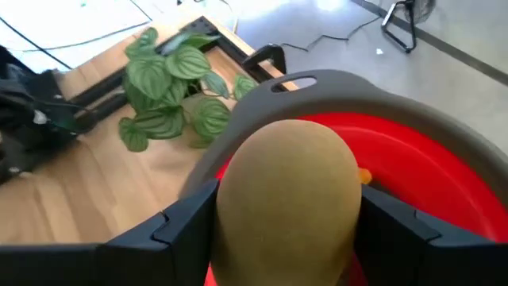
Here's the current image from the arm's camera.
Measure how far the olive-green oval fruit located at 290,193 is from the gripper's fingertips. Answer: Around 3.5 centimeters to the olive-green oval fruit located at 290,193.
